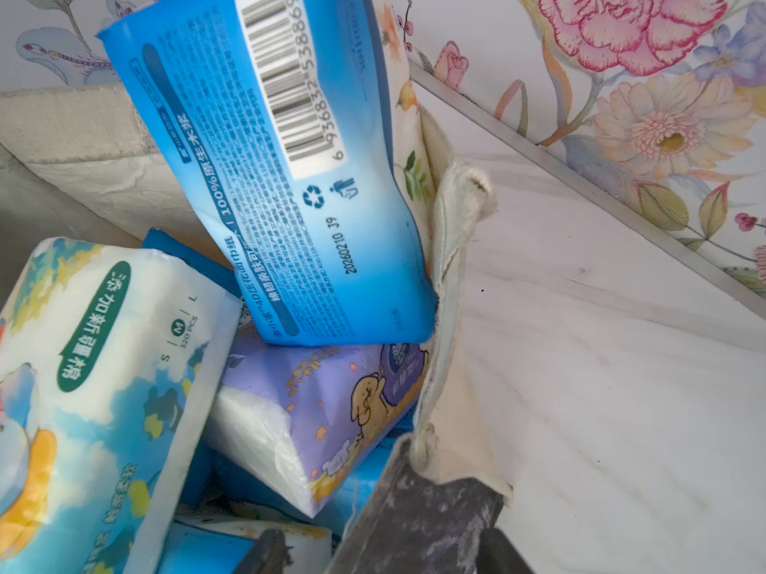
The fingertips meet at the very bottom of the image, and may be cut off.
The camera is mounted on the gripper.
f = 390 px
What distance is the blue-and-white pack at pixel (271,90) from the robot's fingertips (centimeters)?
11.9 centimeters, roughly.
